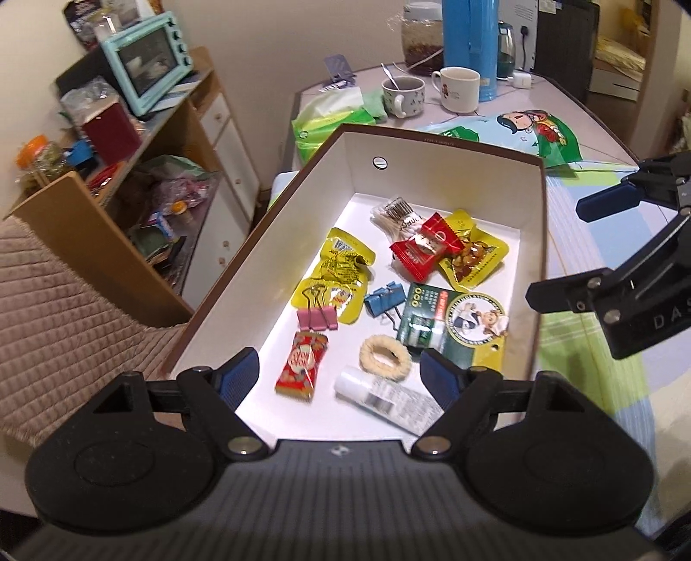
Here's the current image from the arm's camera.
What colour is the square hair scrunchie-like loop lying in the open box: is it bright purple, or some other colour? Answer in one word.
Beige
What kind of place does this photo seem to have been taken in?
It seems to be a lived-in room indoors, with a table and a cluttered cabinet.
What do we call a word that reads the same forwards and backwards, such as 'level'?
A word that reads the same in both directions is called a palindrome.
What's the range from the camera to the point at x=116, y=56 in millimeters? No need to be exact. Number only.
595
Any idea how far the brown-rimmed box at x=542, y=225 is from the point at x=484, y=255 in millimeters? No need to be exact. Number only.
104
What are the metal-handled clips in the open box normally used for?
They are binder clips, normally used for holding sheets of paper together.
